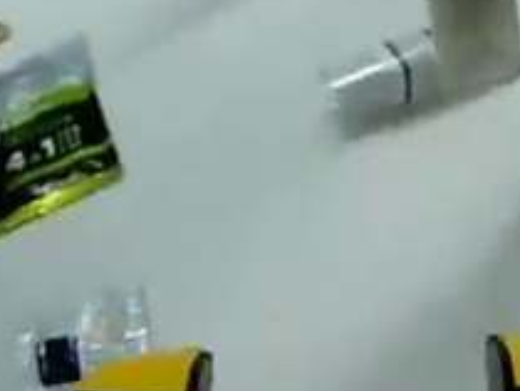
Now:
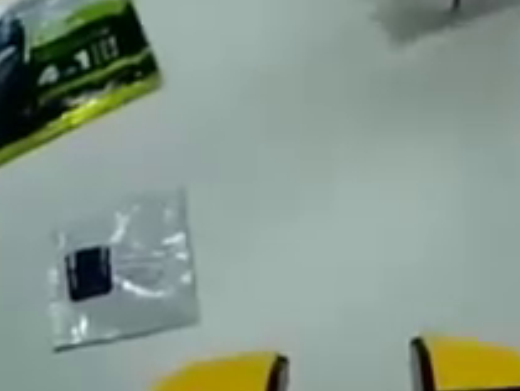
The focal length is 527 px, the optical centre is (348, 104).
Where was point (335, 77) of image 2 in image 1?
[289, 175]
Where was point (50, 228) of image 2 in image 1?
[19, 317]
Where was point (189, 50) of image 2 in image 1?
[150, 142]
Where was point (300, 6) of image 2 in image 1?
[257, 98]
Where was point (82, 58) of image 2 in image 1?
[48, 145]
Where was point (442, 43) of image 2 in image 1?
[394, 139]
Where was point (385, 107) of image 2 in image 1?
[336, 205]
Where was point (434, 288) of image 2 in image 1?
[381, 383]
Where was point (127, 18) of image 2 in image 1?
[90, 106]
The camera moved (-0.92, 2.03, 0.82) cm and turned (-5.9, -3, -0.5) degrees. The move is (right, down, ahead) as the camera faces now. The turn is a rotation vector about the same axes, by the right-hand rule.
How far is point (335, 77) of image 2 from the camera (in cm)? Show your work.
Match in image 1: (289, 175)
Lens distortion: small
With the camera's turn undone = (289, 175) rotated by (5.9, 3, 0.5) degrees = (317, 120)
Disparity in y = 120 - 77 = 43 px
Pixels from centre = 120 - 104 = 16 px
Depth = (focal length * move down - pixels from centre * move ahead) / disparity = (527 * 2.03 - 16 * 0.82) / 43 = (1069.81 - 13.12) / 43 = 1056.69 / 43 = 24.6 cm
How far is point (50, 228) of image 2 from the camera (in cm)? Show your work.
Match in image 1: (19, 317)
Lens distortion: too large to triangulate
Depth ~ 20.2 cm
